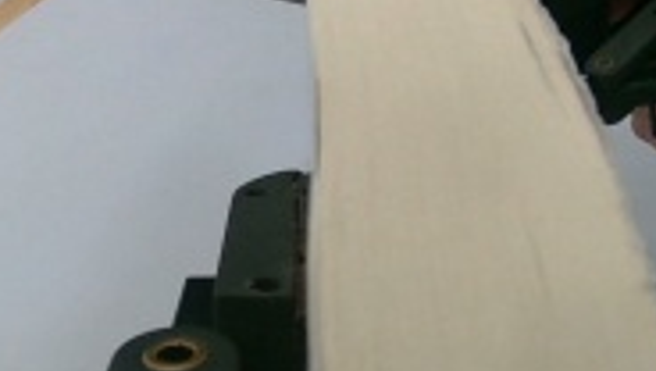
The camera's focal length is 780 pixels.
- If I'm looking through this camera, how far away is point 461,123?
- ~7.8 centimetres.
- distance from point 258,8 to point 461,123?
- ~49.8 centimetres.
- Say the depth of point 415,258.
- ~6.7 centimetres.
- What depth would a depth sensor at the camera report for point 176,283?
- ~37.5 centimetres.
- hey which is further back, point 493,41 or point 543,301
- Point 493,41.
- Please tell me the depth of point 483,176 as seen from the camera.
- ~7.3 centimetres.
- How far is point 258,8 from me, looking through this camera?
- ~55.8 centimetres.
